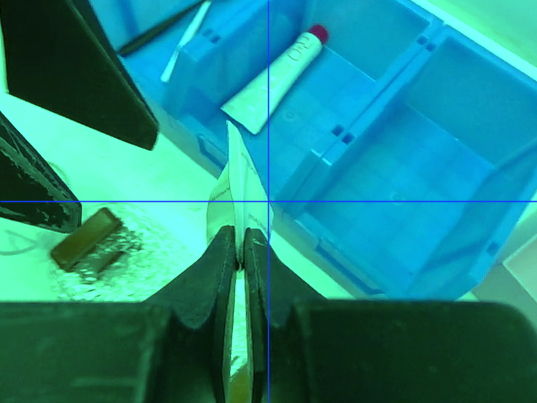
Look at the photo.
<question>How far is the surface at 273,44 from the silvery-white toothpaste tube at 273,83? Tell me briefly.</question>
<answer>~45mm</answer>
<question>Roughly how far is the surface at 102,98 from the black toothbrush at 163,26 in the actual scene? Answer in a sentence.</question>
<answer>The distance is about 357mm.</answer>
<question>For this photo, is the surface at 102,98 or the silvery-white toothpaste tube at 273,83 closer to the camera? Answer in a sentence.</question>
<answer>The surface at 102,98 is nearer the lens.</answer>
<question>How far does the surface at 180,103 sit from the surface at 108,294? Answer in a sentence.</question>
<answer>I get 196mm.</answer>
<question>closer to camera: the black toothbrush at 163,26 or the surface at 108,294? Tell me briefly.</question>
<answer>The surface at 108,294, it seems.</answer>
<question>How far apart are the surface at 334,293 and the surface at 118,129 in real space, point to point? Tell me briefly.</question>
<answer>Somewhere around 291mm.</answer>
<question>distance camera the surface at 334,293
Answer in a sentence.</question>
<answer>I'd say 399mm.</answer>
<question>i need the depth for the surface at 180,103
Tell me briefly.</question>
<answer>Somewhere near 373mm.</answer>
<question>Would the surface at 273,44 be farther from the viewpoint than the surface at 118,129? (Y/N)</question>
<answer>Y</answer>
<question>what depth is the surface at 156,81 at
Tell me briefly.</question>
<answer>455mm, roughly.</answer>
